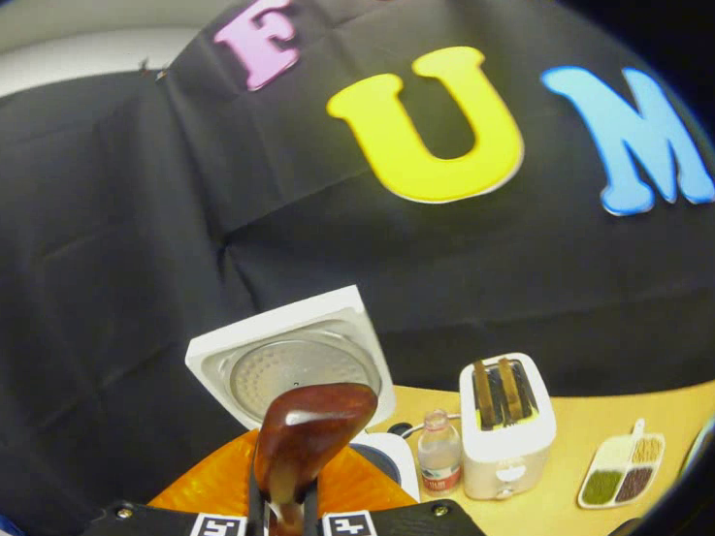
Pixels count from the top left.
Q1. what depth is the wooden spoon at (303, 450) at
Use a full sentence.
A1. From where the picture was taken, the wooden spoon at (303, 450) is about 7.3 cm away.

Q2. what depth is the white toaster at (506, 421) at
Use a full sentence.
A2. From where the picture was taken, the white toaster at (506, 421) is about 34.5 cm away.

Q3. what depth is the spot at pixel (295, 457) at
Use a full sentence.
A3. From where the picture was taken, the spot at pixel (295, 457) is about 7.4 cm away.

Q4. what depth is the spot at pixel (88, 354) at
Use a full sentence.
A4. From where the picture was taken, the spot at pixel (88, 354) is about 58.6 cm away.

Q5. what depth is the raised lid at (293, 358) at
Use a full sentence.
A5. From where the picture was taken, the raised lid at (293, 358) is about 32.4 cm away.

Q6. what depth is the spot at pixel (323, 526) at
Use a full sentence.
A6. From where the picture was taken, the spot at pixel (323, 526) is about 5.8 cm away.

